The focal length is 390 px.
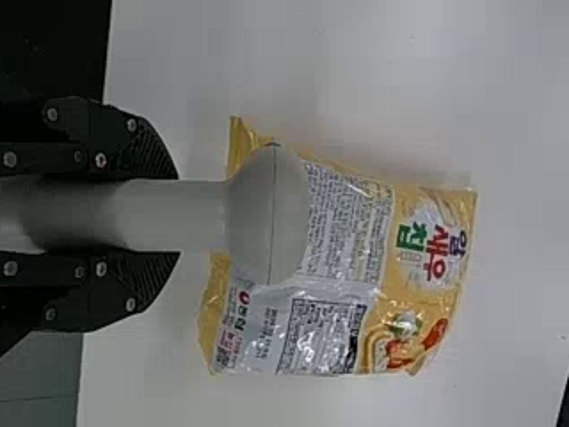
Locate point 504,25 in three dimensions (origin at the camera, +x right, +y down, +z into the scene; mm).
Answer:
(217, -185, 369)

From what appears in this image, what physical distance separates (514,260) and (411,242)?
218mm

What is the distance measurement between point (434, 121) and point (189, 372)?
12.26 inches

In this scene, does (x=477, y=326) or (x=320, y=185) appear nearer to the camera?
(x=320, y=185)

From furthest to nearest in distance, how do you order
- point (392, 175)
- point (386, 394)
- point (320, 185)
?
point (386, 394) → point (392, 175) → point (320, 185)

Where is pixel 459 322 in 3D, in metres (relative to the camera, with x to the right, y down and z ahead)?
(0.194, 0.121, 0.420)

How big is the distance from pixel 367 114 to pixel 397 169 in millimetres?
60

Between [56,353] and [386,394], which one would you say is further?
[56,353]

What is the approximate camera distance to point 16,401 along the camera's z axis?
966mm

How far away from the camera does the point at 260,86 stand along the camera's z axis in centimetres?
29.7

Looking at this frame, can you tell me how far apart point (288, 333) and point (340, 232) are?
78mm

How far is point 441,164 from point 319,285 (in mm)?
192

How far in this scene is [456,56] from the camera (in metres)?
0.355

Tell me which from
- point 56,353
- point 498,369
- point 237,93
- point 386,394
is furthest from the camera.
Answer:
point 56,353

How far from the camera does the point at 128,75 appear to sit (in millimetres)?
264

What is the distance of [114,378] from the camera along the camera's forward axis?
0.296 metres

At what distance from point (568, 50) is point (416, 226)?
0.977 feet

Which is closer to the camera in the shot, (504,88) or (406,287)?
(406,287)

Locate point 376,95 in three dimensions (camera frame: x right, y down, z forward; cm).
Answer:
(8.0, -10.3, 33.3)

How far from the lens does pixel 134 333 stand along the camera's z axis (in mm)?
295

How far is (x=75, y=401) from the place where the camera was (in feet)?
3.334

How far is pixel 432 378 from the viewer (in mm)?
419

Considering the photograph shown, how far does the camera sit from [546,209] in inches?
17.17
